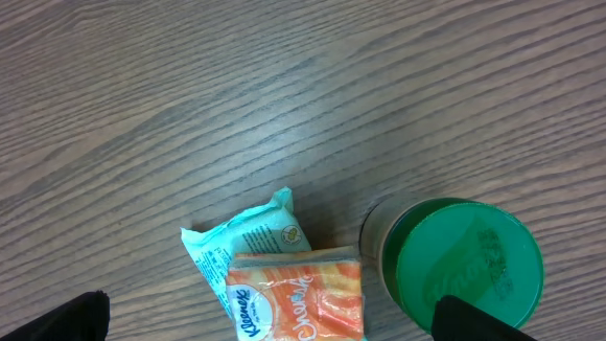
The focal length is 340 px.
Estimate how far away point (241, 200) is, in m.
0.240
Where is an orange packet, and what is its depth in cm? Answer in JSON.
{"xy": [293, 291], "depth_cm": 17.5}
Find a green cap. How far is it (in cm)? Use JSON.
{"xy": [469, 255], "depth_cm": 14.9}
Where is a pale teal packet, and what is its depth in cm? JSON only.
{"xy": [262, 230], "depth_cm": 20.7}
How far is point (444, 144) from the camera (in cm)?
23.1
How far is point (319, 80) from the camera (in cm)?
23.5
